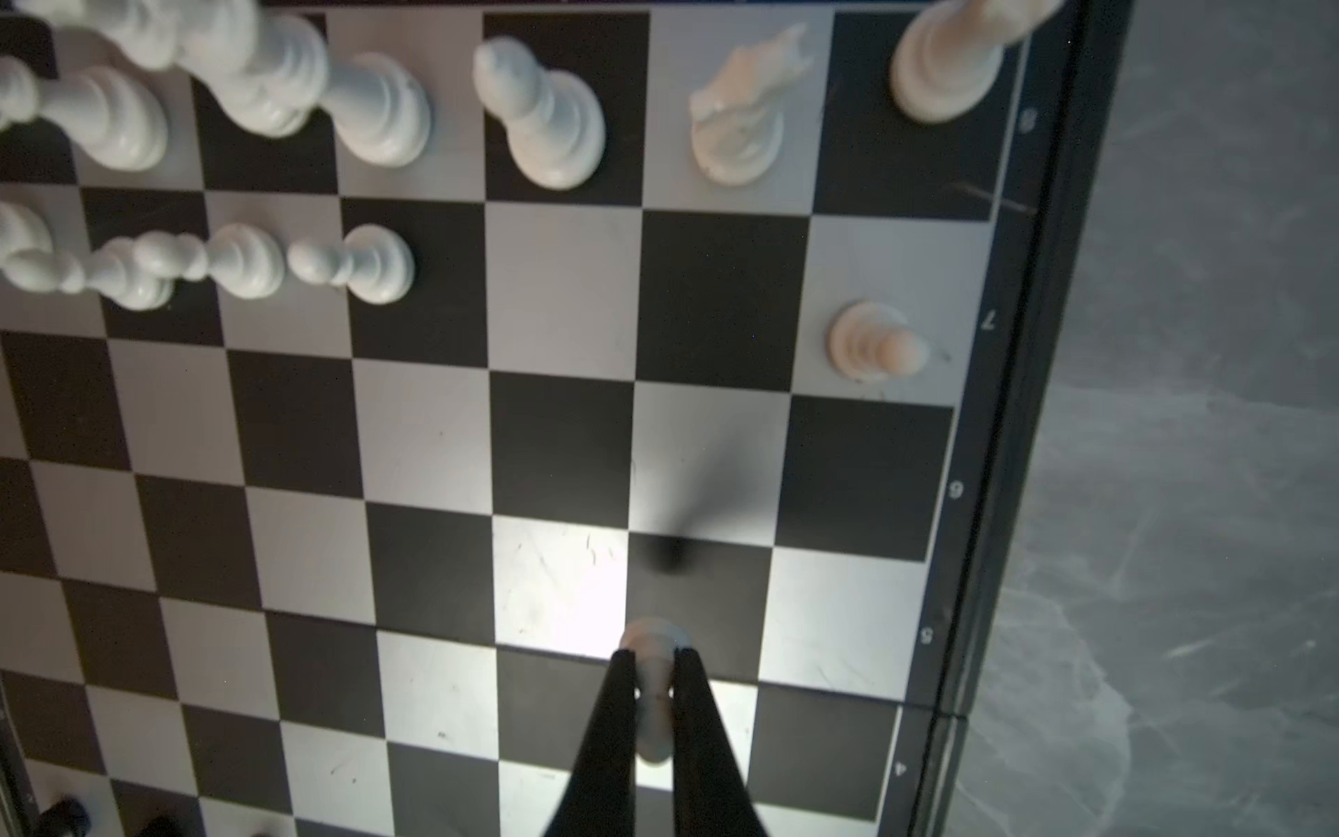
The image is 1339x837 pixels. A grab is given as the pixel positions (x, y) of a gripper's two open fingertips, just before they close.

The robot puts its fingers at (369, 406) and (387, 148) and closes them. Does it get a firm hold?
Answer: No

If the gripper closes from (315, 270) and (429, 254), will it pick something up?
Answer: Yes

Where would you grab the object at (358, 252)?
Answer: [[285, 293], [472, 264]]

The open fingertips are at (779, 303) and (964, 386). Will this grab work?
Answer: Yes

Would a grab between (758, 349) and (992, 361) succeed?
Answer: Yes

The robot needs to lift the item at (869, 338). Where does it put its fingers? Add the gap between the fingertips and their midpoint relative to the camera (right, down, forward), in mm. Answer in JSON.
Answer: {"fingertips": [[799, 316], [944, 375]], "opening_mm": 31, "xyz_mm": [44, -11, 96]}

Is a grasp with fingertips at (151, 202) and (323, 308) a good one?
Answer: Yes

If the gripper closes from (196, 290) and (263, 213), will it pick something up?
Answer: Yes

